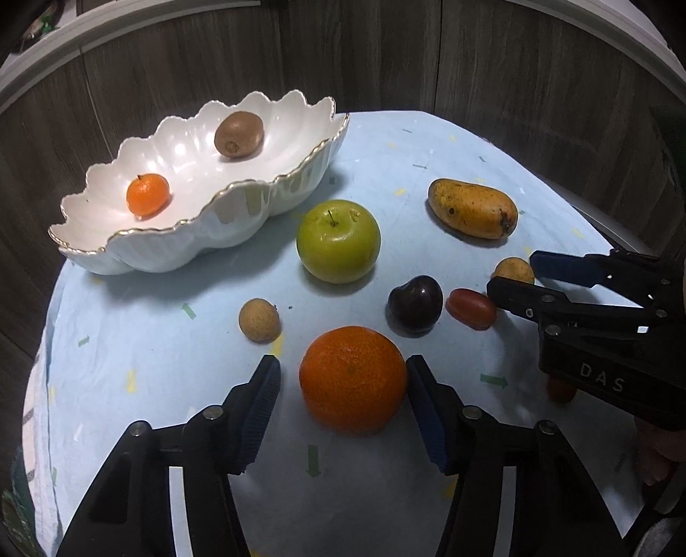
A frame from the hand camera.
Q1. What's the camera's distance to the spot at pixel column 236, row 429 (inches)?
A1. About 2.7 inches.

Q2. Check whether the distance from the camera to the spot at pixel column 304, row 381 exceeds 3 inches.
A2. Yes.

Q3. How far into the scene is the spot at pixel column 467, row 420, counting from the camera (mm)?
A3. About 69 millimeters.

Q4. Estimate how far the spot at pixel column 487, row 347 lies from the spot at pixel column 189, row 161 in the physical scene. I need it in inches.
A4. About 14.0 inches.

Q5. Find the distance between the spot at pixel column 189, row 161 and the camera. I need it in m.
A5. About 0.275 meters.

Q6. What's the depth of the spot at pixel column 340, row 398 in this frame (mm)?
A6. About 92 millimeters.

